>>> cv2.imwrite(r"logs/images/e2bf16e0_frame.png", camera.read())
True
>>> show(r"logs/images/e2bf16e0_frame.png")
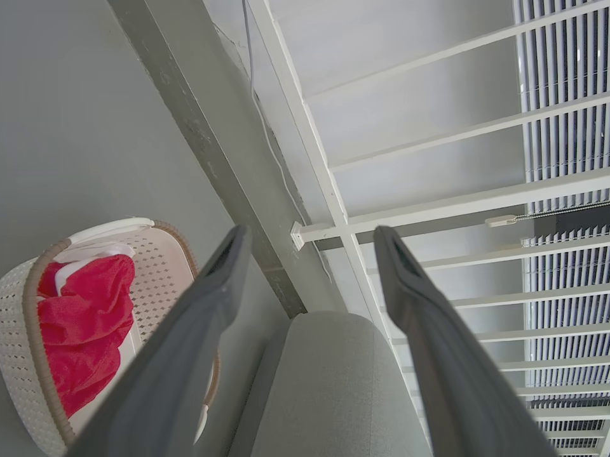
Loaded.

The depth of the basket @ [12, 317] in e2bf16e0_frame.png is 0.281 m.
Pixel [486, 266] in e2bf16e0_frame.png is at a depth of 1.077 m.
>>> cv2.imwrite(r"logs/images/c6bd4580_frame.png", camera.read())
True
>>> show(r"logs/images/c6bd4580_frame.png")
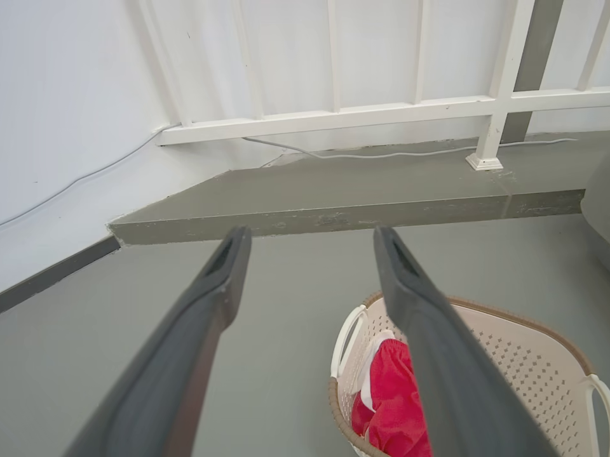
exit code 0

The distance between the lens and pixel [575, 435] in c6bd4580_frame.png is 0.354 m.
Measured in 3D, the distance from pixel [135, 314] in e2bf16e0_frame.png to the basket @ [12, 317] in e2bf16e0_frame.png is 0.236 m.
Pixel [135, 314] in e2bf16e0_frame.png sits 0.510 m from the camera.
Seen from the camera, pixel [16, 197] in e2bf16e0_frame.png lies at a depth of 0.384 m.
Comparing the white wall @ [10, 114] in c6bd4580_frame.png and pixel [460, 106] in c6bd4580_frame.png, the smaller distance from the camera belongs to the white wall @ [10, 114] in c6bd4580_frame.png.
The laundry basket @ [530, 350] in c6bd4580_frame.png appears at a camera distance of 0.415 m.
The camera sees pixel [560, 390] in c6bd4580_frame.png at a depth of 0.387 m.
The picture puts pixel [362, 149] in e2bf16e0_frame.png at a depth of 1.035 m.
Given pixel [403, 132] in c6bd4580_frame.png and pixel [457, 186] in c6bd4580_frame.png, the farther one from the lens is pixel [403, 132] in c6bd4580_frame.png.
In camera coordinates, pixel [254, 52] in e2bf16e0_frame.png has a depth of 0.909 m.
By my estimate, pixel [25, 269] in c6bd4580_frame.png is 0.716 m from the camera.
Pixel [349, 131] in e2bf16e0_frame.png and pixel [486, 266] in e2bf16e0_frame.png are 0.662 m apart.
